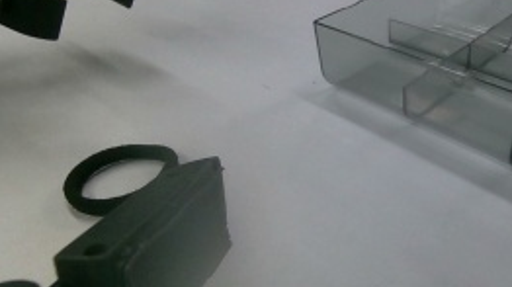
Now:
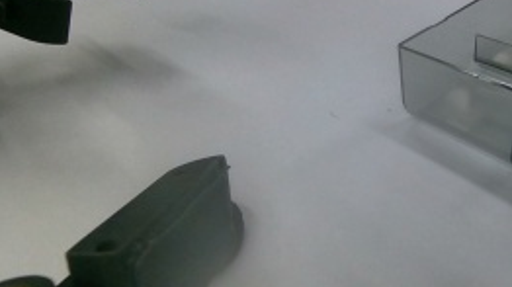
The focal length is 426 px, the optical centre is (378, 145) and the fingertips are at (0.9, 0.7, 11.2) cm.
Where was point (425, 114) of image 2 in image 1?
[344, 84]
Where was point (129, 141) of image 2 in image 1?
[101, 125]
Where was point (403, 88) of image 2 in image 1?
[321, 60]
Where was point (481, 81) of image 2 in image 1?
[388, 51]
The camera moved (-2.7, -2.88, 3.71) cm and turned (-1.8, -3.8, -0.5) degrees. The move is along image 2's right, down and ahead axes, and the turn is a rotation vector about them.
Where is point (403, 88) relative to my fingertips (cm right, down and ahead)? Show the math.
In image 1: (321, 60)
Lens distortion: small
With the camera's turn undone = (321, 60) rotated by (1.8, 3.8, 0.5) degrees = (350, 46)
Parallax in x = 350 - 403 = -53 px
Pixels from centre = 350 - 378 = -28 px
Depth = (focal length * move right - pixels from centre * move ahead) / parallax = (426 * (-2.7) - (-28) * 3.71) / (-53) = (-1150.2 - (-103.88)) / (-53) = -1046.32 / (-53) = 19.7 cm
Right of the camera = (x - centre x) * depth / focal length = (403 - 378) * 19.7 / 426 = 1.2 cm
Down from the camera = (y - centre y) * depth / focal length = (88 - 145) * 19.7 / 426 = -2.6 cm
Offset = (right, down, depth) - fingertips = (1.2, -2.6, 19.7) - (0.9, 0.7, 11.2) = (0.3, -3.3, 8.5) cm
Between the fingers? no
